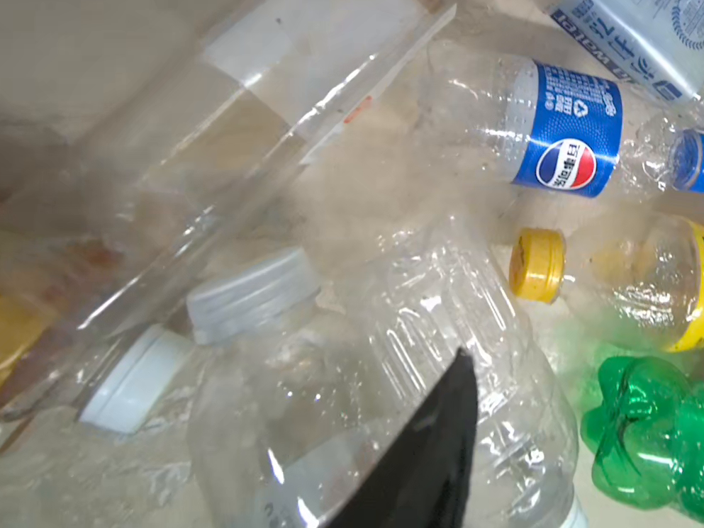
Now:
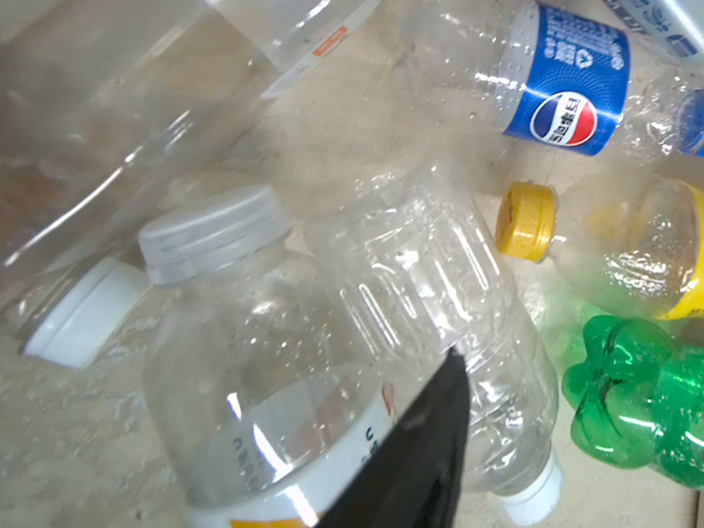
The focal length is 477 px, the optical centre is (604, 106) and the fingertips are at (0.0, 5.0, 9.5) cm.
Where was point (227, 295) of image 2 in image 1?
[265, 351]
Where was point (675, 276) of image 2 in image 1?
[680, 305]
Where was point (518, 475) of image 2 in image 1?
[542, 521]
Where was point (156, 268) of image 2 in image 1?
[201, 328]
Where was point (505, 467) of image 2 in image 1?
[529, 510]
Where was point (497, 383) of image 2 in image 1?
[518, 423]
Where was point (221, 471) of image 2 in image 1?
out of view
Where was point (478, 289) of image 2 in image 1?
[497, 330]
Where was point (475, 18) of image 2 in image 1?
[482, 80]
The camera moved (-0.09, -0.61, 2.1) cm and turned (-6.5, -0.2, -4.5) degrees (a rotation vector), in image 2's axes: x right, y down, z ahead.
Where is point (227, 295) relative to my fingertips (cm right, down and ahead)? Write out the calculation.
Match in image 1: (265, 351)
Lens distortion: small
With the camera's turn undone = (265, 351) rotated by (6.5, 0.2, 4.5) degrees = (268, 260)
Parallax in x = 268 - 227 = 41 px
Pixels from centre = 268 - 604 = -336 px
Depth = (focal length × move right - pixels from centre × move ahead) / parallax = (477 × (-0.09) - (-336) × 2.1) / 41 = (-42.93 - (-705.6)) / 41 = 662.67 / 41 = 16.2 cm
Right of the camera ≈ -12.8 cm
Down from the camera ≈ 6.1 cm
Offset = (right, down, depth) - fingertips = (-12.8, 6.1, 16.2) - (0.0, 5.0, 9.5) = (-12.8, 1.1, 6.7) cm
Is that point where the fingertips would close? no
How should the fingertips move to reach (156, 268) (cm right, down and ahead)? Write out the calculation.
Match in image 1: (201, 328)
Lens distortion: small
With the camera's turn undone = (201, 328) rotated by (6.5, 0.2, 4.5) degrees = (207, 235)
Parallax in x = 207 - 156 = 51 px
Pixels from centre = 207 - 604 = -397 px
Depth = (focal length × move right - pixels from centre × move ahead) / parallax = (477 × (-0.09) - (-397) × 2.1) / 51 = (-42.93 - (-833.7)) / 51 = 790.77 / 51 = 15.5 cm
Right of the camera ≈ -14.6 cm
Down from the camera ≈ 5.0 cm
Offset = (right, down, depth) - fingertips = (-14.6, 5.0, 15.5) - (0.0, 5.0, 9.5) = (-14.6, 0.0, 6.0) cm
Is that point where the fingertips would close? no
